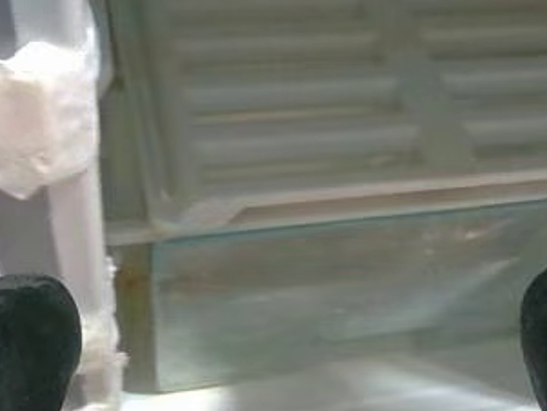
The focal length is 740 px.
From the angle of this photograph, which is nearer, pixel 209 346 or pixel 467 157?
pixel 467 157

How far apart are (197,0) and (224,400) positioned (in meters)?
0.285

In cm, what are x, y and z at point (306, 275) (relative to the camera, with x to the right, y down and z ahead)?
(1.9, 4.2, 43.4)

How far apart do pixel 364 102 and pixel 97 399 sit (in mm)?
197

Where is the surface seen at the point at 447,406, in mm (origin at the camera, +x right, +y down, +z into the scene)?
(134, 155, 555)

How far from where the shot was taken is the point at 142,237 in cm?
34.6

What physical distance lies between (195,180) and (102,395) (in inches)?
4.21

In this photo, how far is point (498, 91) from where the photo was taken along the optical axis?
0.399 m

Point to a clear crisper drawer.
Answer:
[393,277]

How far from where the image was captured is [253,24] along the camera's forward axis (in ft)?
1.306

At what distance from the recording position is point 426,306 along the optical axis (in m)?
0.531

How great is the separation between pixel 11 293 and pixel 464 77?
13.76 inches

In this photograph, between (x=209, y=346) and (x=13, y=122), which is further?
(x=209, y=346)

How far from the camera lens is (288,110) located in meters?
0.370

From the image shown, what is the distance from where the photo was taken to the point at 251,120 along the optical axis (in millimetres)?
363

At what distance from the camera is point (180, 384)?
1.721ft

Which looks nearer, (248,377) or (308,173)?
(308,173)

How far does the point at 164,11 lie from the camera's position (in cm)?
39.5
